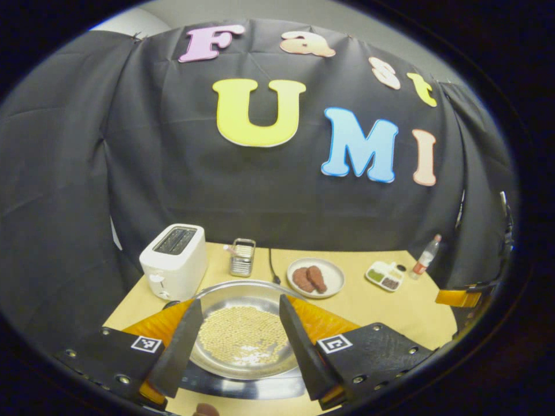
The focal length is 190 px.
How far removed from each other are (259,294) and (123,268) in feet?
2.536

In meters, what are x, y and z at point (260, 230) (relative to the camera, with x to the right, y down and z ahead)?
(-0.068, 0.103, 0.749)

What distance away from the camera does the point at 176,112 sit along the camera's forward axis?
0.525 metres

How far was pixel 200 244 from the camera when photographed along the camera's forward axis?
1.625 ft

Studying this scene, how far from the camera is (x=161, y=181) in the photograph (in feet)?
2.013

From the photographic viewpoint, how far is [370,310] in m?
0.456

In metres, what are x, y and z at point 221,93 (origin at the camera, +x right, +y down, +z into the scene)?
(-0.176, -0.477, 0.527)

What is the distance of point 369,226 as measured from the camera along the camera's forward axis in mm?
805

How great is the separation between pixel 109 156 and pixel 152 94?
0.363 metres

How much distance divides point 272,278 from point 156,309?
0.387 meters

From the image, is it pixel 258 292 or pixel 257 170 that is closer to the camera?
pixel 258 292

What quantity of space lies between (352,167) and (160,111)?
79.8cm

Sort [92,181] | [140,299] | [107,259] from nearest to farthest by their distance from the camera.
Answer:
1. [140,299]
2. [92,181]
3. [107,259]

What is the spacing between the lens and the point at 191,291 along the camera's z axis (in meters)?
0.413

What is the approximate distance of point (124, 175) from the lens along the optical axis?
0.570 metres

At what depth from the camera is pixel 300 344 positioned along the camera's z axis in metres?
0.077

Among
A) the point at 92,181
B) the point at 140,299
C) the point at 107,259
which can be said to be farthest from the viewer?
the point at 107,259

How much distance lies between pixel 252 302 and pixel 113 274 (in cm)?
72.6

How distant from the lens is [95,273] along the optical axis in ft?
1.451

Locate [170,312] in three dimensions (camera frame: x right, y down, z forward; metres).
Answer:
(-0.072, 0.087, 0.095)

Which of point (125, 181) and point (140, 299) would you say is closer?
point (140, 299)

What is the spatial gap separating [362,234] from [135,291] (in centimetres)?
94.9
